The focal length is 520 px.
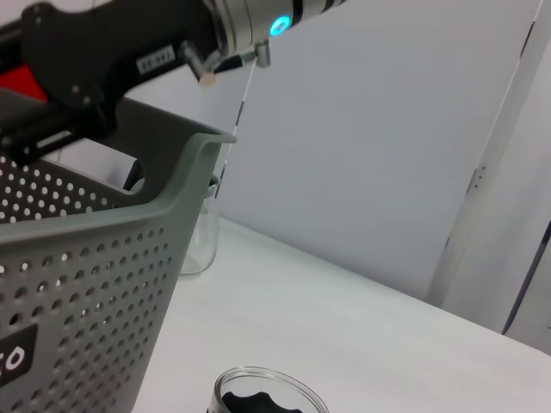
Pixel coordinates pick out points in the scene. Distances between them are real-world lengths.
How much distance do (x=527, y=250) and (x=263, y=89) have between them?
1.747 ft

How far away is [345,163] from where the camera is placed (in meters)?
0.858

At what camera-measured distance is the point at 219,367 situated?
0.430m

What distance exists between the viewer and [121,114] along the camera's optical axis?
0.359 metres

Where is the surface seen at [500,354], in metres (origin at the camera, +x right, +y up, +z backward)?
(0.292, -0.184, -0.671)

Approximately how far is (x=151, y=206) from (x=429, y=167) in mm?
656

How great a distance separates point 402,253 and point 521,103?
0.284 m

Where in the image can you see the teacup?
[267,403]

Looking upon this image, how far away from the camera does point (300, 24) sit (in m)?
0.861

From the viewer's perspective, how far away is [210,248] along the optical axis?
617 mm

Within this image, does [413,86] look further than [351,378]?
Yes

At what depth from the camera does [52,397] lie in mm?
227

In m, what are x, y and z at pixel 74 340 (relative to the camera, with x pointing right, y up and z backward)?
(-0.085, -0.057, -0.229)

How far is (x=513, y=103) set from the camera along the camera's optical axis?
0.789 metres

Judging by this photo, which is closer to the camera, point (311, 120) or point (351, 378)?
point (351, 378)

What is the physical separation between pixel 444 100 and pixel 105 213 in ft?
2.309

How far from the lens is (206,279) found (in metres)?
0.608

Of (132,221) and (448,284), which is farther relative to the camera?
(448,284)
